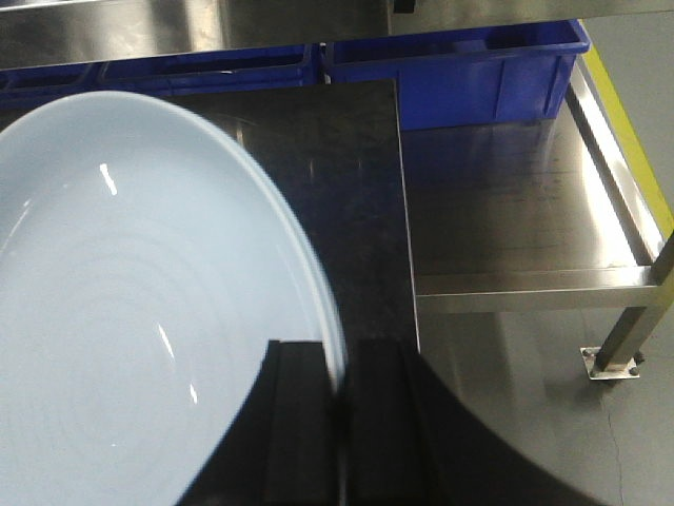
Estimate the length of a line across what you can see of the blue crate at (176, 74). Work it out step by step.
Actual size ≈ 40.9 cm
Opposite edges: (98, 81), (319, 63)
Apparent size = sqrt((319 - 98)^2 + (81 - 63)^2) = 222 px
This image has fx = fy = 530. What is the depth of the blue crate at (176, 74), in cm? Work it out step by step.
Depth = focal length * actual size / apparent size = 530 * 40.9 / 222 = 97.6 cm
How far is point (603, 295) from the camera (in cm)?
80.6
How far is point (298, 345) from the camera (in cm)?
11.2
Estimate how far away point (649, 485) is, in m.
0.961
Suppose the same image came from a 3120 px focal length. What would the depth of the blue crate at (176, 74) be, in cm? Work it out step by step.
Depth = focal length * actual size / apparent size = 3120 * 40.9 / 222 = 574.8 cm
